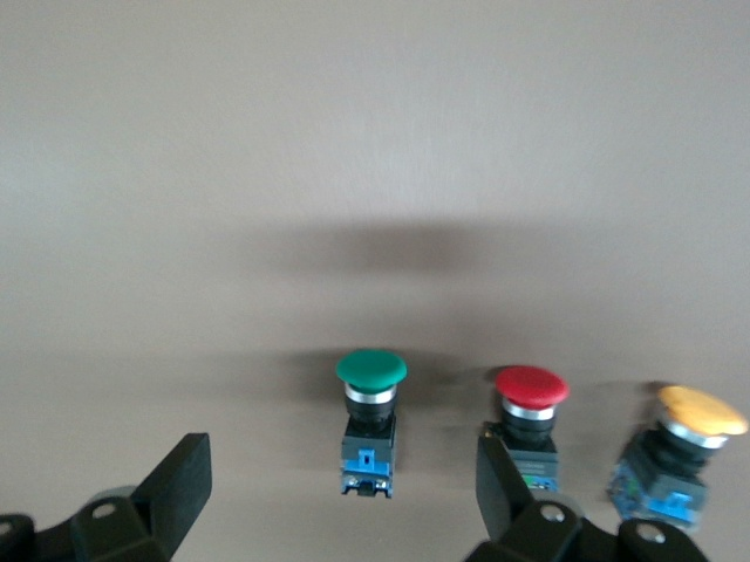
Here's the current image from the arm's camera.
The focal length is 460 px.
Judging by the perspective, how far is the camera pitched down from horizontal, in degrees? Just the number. 78
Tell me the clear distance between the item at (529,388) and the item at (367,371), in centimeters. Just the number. 5.1
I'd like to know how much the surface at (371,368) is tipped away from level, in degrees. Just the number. 77
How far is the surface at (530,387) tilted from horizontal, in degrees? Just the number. 75
